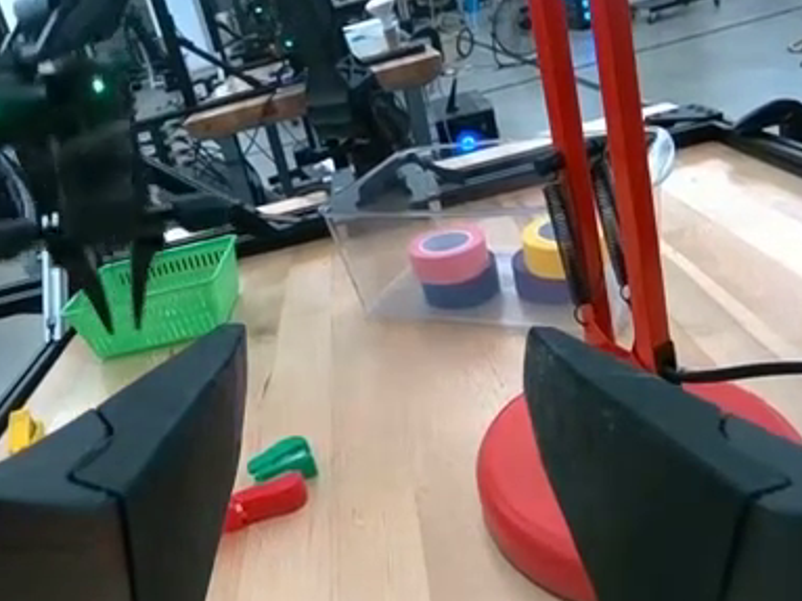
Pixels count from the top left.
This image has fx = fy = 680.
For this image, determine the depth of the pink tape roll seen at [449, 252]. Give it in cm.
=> 48 cm
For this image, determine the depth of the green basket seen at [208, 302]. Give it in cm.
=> 60 cm
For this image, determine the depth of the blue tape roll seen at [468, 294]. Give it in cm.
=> 50 cm
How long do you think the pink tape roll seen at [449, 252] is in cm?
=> 6 cm
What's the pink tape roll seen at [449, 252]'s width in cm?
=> 4 cm
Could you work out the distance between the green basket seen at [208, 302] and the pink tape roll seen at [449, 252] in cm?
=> 23 cm
